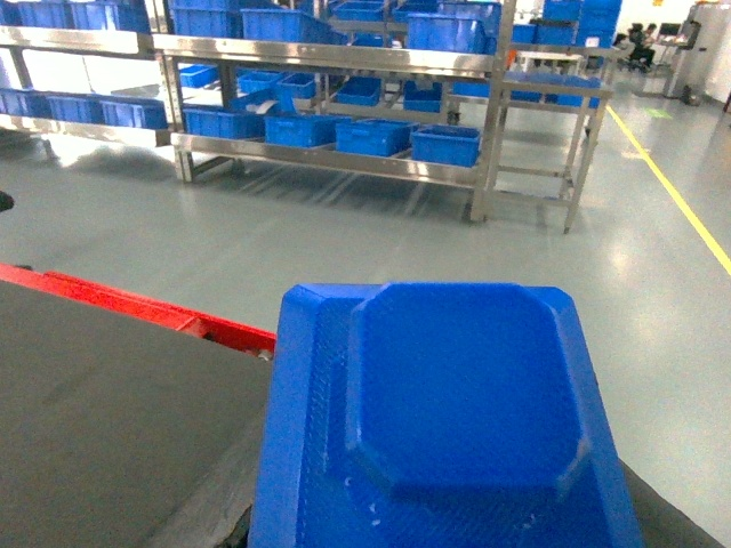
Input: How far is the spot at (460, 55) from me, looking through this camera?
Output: 86.7 inches
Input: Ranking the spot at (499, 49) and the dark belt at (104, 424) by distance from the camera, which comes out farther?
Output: The spot at (499, 49)
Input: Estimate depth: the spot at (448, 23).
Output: 85.5 inches
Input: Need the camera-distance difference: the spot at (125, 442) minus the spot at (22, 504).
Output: 1.8 inches
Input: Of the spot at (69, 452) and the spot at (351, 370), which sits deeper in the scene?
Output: The spot at (69, 452)
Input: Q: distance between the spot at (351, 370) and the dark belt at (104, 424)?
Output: 14.4 inches
